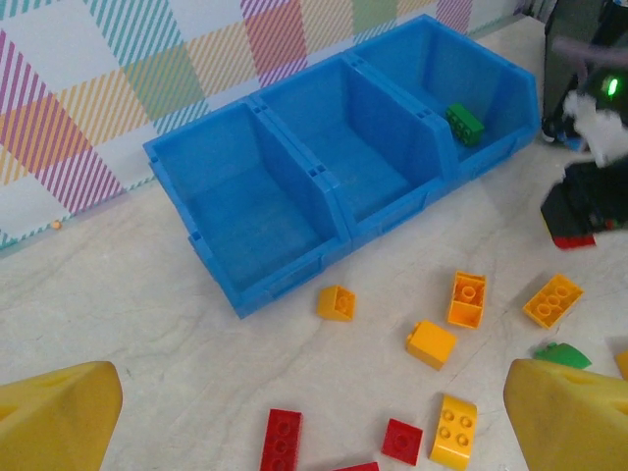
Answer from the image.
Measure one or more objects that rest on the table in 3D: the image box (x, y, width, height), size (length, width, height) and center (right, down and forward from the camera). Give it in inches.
yellow toy brick: [406, 320, 50, 50], [1.6, 1.3, 1.3], [4.8, 4.6, 15.9] in
yellow toy brick: [447, 271, 39, 58], [2.2, 1.3, 1.6], [6.5, 2.9, 16.7] in
yellow toy brick: [523, 274, 61, 55], [2.6, 1.2, 0.9], [10.3, 3.0, 16.7] in
yellow toy brick: [317, 286, 38, 36], [1.6, 1.3, 1.2], [1.0, 3.1, 17.4] in
blue plastic bin: [146, 101, 204, 216], [9.3, 6.0, 4.3], [-3.3, -1.4, 19.0] in

